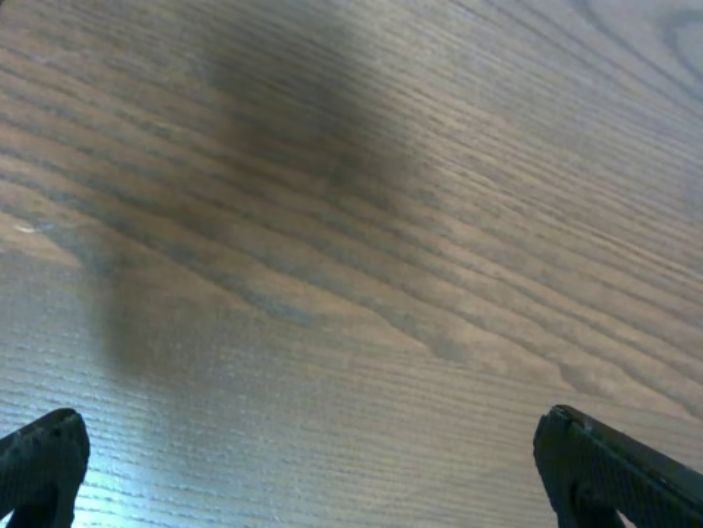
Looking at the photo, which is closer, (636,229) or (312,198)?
(312,198)

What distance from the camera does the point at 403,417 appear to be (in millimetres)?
225

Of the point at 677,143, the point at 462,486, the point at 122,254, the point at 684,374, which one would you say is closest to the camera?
the point at 122,254

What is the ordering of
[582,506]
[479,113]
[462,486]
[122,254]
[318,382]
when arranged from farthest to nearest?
[479,113] > [462,486] > [318,382] > [122,254] > [582,506]

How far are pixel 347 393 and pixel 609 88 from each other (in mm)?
247

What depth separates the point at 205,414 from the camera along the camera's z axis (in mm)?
193

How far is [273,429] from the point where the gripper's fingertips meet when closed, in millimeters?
116

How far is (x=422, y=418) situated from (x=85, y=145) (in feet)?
0.631

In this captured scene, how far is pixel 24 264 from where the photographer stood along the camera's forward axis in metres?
0.174

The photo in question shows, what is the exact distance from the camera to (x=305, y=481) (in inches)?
8.05

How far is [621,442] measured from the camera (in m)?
0.078

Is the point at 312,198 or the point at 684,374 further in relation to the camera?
the point at 684,374

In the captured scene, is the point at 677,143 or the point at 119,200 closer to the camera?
the point at 119,200

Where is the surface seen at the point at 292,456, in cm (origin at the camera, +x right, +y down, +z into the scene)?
(-2.6, 8.3, 20.4)

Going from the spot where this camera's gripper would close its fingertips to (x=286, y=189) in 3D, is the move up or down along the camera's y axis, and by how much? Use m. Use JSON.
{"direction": "up", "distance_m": 0.068}

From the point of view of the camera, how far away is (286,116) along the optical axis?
0.727 feet

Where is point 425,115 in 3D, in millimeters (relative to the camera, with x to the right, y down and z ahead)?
(38, -77, 250)

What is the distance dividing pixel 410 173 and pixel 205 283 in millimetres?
115

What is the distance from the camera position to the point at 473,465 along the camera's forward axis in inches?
9.28

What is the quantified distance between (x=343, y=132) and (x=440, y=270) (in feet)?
0.272

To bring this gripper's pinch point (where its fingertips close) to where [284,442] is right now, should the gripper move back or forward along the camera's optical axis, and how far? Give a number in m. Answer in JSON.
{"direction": "forward", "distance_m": 0.109}

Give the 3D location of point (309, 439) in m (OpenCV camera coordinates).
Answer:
(-0.019, 0.077, 0.207)

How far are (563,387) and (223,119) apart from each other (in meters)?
0.221

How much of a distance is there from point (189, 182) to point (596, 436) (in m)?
0.175

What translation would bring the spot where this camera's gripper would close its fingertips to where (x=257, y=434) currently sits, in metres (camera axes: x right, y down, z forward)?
(-0.032, 0.039, 0.104)

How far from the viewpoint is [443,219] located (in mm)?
247

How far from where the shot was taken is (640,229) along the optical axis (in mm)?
298
